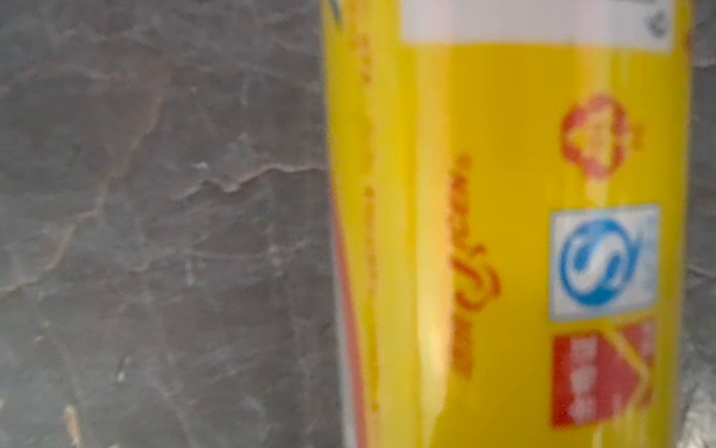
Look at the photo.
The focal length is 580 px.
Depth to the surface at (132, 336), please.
105mm
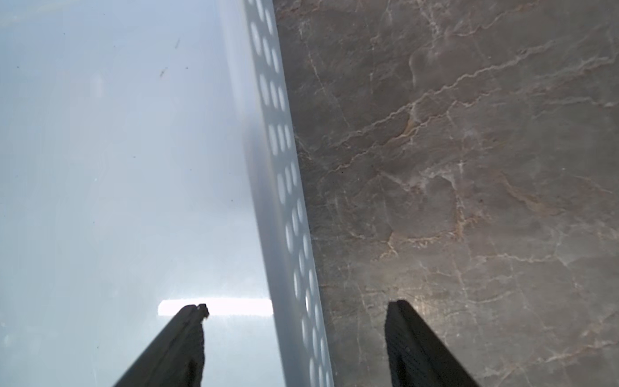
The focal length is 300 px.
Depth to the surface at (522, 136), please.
132mm
